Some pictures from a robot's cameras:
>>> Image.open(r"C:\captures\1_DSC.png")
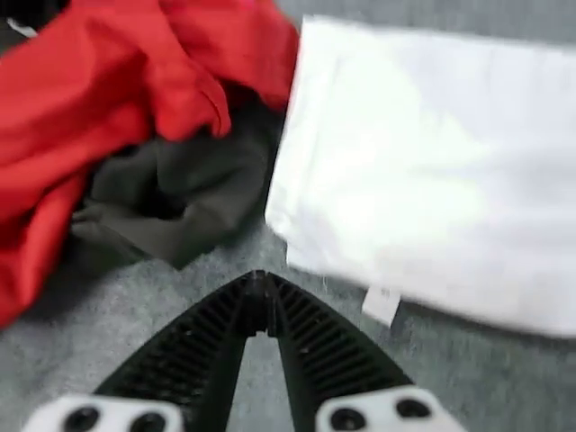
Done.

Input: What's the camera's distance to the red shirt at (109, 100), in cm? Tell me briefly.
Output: Close to 17.9 cm.
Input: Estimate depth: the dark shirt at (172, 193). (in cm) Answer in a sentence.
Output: The camera is 20.6 cm from the dark shirt at (172, 193).
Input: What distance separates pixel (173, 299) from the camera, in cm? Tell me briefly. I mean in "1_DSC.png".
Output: Approximately 21.7 cm.
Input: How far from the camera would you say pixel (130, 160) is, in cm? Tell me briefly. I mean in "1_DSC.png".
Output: Somewhere near 19.2 cm.
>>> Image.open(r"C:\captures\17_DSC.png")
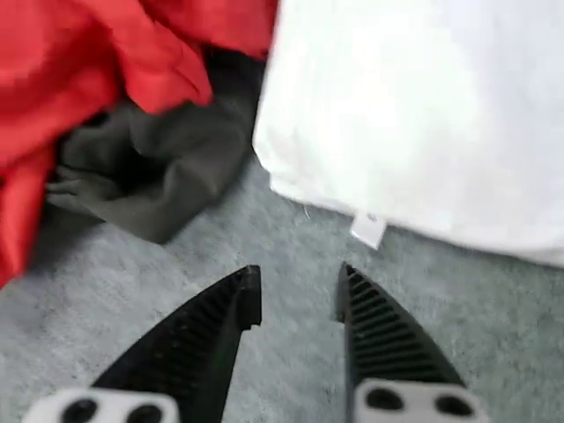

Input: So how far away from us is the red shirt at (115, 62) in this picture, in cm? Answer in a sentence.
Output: The camera is 16.1 cm from the red shirt at (115, 62).
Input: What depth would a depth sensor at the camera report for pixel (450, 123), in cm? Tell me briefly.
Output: Looks like 20.6 cm.
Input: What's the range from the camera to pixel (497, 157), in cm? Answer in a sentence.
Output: I'd say 20.8 cm.
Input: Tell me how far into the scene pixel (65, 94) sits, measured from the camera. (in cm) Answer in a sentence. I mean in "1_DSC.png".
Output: Its depth is about 17.1 cm.
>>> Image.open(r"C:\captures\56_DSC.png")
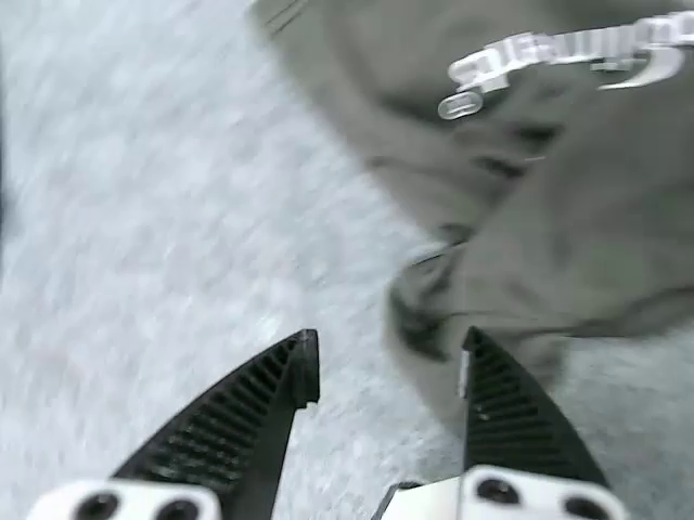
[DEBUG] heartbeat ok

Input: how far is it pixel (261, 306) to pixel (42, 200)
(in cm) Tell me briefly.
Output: Estimated: 14.0 cm.
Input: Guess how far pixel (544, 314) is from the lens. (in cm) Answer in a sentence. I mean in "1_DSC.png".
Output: I'd say 19.2 cm.
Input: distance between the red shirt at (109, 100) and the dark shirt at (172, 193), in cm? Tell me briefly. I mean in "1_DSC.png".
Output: About 5.2 cm apart.
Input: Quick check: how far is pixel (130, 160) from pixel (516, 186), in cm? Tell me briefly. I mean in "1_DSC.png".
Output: Just about 19.3 cm.
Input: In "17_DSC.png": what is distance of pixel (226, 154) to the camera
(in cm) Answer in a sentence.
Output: It's 19.4 cm away.
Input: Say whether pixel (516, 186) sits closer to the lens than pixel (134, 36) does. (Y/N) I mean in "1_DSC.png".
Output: N.
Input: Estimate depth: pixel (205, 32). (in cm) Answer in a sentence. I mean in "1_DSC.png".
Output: It's 18.2 cm away.
